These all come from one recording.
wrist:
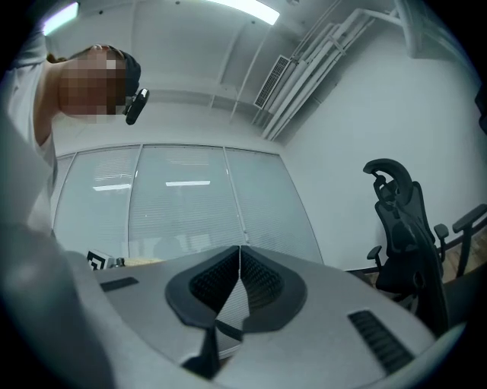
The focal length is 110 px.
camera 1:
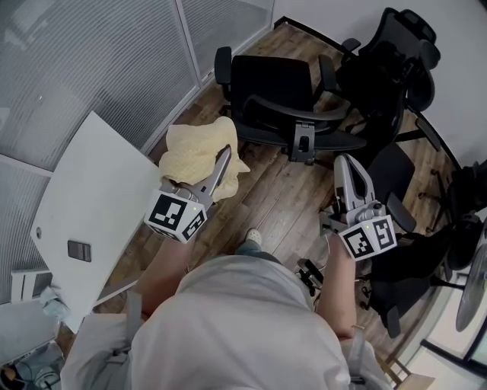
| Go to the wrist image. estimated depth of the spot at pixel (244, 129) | 2.05 m. |
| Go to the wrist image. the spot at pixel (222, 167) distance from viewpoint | 1.44 m. |
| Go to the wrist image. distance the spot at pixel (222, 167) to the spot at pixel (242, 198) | 0.47 m. |
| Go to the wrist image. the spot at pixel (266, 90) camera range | 1.42 m. |
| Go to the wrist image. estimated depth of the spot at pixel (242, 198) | 1.34 m. |
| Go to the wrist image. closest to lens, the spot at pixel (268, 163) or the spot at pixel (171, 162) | The spot at pixel (171, 162). |
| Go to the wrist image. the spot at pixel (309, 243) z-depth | 1.41 m. |
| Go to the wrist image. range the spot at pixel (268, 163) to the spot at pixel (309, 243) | 1.37 m. |
